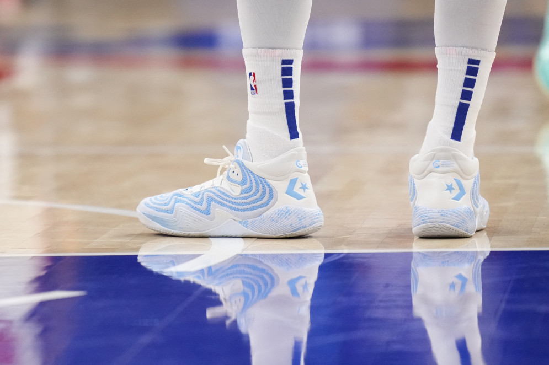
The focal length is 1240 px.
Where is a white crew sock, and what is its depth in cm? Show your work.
Pixel: (273, 101)
Edge pixels: (271, 158), (273, 49)
Size in pixels = √((273 − 271)² + (158 − 49)²) = 109 px
Physical size ≈ 18.5 cm
Distance = focal length × physical size ÷ size in pixels = 1240 × 18.5 ÷ 109 = 210.5 cm
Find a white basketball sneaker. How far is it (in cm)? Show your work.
Pixel: (240, 200)
Edge pixels: (137, 214), (311, 189)
Size in pixels = √((311 − 137)² + (214 − 189)²) = 176 px
Physical size ≈ 29.9 cm
Distance = focal length × physical size ÷ size in pixels = 1240 × 29.9 ÷ 176 = 210.7 cm
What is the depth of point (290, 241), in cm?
209.5
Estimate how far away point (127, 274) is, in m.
1.859
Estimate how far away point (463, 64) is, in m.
2.093
